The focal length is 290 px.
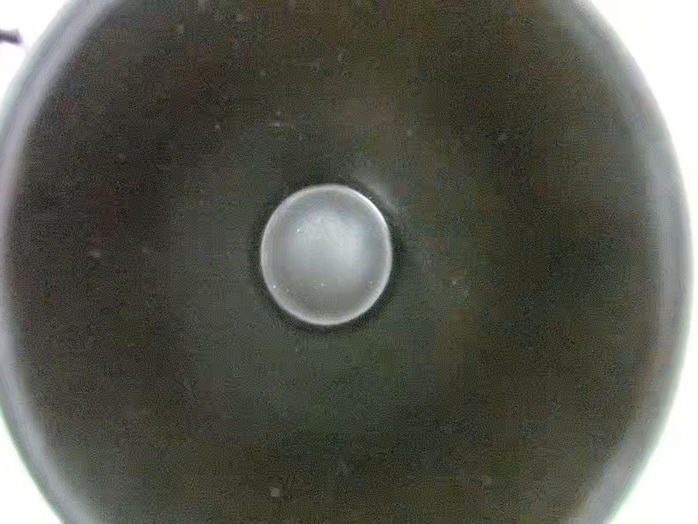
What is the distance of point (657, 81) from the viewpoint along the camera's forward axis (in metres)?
0.15

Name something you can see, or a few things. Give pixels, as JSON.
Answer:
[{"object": "black mug", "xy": [155, 345]}]

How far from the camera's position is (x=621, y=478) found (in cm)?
6.0

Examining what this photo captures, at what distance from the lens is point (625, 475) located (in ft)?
0.20

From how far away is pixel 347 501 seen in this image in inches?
2.37

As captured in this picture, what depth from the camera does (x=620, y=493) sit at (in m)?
0.06

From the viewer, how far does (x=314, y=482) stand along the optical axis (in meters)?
0.06

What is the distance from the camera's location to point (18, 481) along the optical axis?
13.7 cm

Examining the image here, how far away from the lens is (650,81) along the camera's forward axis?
0.15 meters
